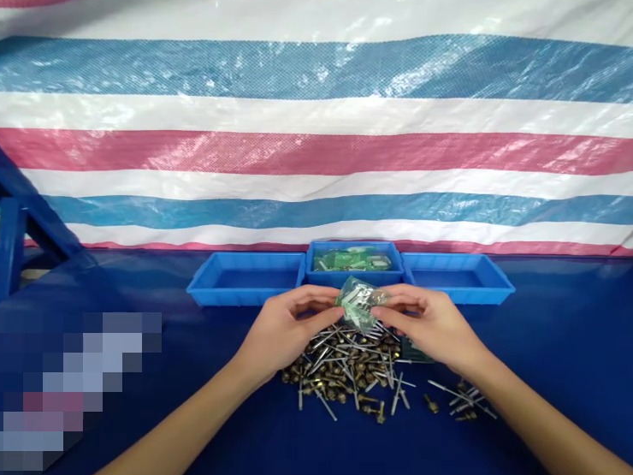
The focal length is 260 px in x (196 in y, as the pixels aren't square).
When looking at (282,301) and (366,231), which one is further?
(366,231)

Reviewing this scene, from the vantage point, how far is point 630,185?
0.386 metres

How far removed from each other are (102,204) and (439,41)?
558 millimetres

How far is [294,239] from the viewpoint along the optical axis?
0.492 m

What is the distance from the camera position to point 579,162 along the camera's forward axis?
0.339 meters

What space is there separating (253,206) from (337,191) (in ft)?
0.451

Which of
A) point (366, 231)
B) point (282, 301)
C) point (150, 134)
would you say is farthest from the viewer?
point (366, 231)

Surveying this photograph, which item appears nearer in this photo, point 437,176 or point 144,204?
point 437,176

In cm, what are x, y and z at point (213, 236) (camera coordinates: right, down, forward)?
(-17.7, -0.6, 48.5)

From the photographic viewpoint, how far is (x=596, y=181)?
0.374 m

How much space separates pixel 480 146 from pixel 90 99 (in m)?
0.522

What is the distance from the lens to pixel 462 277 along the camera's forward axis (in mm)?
445

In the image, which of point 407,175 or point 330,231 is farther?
point 330,231

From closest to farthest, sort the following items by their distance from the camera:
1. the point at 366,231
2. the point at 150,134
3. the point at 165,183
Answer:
1. the point at 150,134
2. the point at 165,183
3. the point at 366,231

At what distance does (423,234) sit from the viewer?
1.582 ft

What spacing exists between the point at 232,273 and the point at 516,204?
0.497m

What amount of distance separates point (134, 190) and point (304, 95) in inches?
12.48

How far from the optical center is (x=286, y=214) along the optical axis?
0.424 meters

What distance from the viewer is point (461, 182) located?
39.2 cm

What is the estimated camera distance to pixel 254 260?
1.472 ft

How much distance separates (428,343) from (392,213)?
0.271m

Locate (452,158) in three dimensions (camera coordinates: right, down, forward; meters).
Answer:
(0.202, -0.153, 0.356)

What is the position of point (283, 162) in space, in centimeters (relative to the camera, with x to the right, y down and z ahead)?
(-4.3, -13.2, 34.5)
